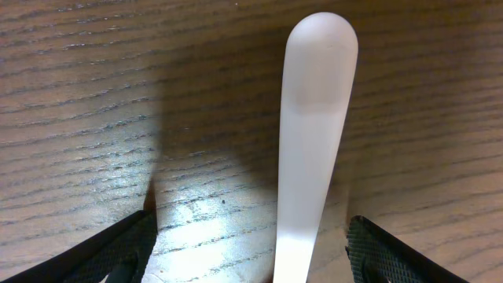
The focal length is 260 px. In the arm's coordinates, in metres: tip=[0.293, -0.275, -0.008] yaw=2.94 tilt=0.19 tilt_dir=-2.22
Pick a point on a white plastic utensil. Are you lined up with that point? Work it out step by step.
White plastic utensil: pixel (322, 45)
Where the gripper would land: (247, 226)
Gap right in the picture ≈ 0.021 m
Gap up in the picture ≈ 0.067 m
Picture right, in the arm's axes = (cos(yaw), sin(yaw)) = (cos(2.94), sin(2.94)) = (-0.980, 0.200)
Picture up, in the arm's axes = (-sin(yaw), cos(yaw)) = (-0.200, -0.980)
Move = gap right × picture right + gap up × picture up = 0.021 × (-0.980, 0.200) + 0.067 × (-0.200, -0.980) = (-0.034, -0.061) m
Goal = tip + move = (0.293, -0.275) + (-0.034, -0.061) = (0.259, -0.336) m
Length of the move = √((-0.034)² + (-0.061)²) = 0.070 m
Lined up (within 0.02 m)? 0.070 ≥ 0.02, so no
